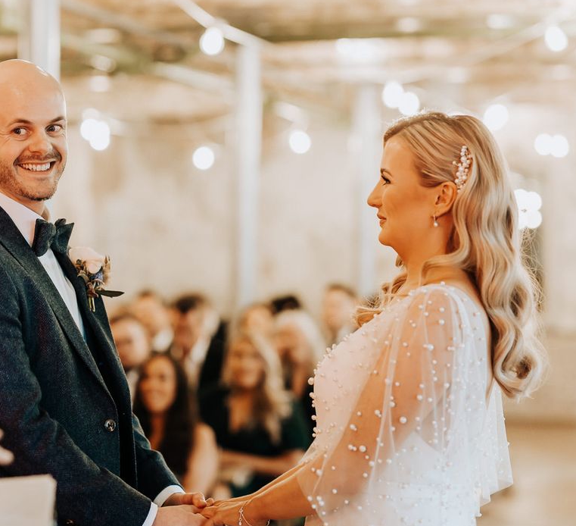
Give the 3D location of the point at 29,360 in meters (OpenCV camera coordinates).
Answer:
(-0.64, 0.24, 2.28)

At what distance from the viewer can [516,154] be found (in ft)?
36.4

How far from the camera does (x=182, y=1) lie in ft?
21.6

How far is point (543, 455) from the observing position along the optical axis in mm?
8849

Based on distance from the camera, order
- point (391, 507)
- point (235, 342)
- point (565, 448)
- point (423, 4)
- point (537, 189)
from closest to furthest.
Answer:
point (391, 507), point (235, 342), point (423, 4), point (565, 448), point (537, 189)

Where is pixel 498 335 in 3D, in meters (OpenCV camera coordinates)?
(0.52, 0.18, 2.28)

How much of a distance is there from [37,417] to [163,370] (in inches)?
88.8

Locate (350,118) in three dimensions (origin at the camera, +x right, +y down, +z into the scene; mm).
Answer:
(669, -1555, 9968)

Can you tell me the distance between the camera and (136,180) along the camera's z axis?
10.2 metres

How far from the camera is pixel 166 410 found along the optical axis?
4497 mm

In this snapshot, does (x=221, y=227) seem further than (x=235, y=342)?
Yes

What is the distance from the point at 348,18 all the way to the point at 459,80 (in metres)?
2.59

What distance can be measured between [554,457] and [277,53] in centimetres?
461

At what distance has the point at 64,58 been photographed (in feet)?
22.7

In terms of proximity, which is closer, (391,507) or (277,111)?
(391,507)

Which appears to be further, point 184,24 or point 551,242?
point 551,242

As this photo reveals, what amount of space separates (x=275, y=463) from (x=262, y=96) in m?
4.71

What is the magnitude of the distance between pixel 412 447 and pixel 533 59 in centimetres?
745

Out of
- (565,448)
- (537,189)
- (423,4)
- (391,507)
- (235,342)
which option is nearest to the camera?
(391,507)

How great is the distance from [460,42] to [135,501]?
664cm

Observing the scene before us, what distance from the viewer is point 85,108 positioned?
8940 mm

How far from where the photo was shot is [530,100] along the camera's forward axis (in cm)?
1088

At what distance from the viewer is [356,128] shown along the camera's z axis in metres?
9.38
